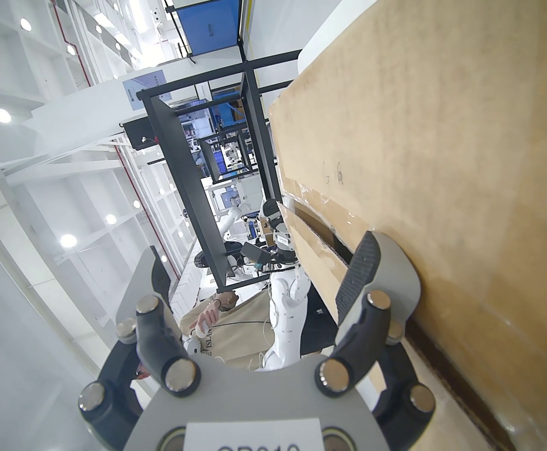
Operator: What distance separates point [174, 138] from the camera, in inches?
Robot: About 30.3 inches from the camera.
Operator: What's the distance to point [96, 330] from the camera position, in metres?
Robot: Somewhere near 3.396 metres.
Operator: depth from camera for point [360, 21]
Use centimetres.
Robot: Around 7.1 centimetres.
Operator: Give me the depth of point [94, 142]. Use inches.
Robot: 127.3 inches, roughly.
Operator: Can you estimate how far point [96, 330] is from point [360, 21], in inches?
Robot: I'd say 188.0 inches.
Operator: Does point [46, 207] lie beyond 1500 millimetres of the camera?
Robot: yes
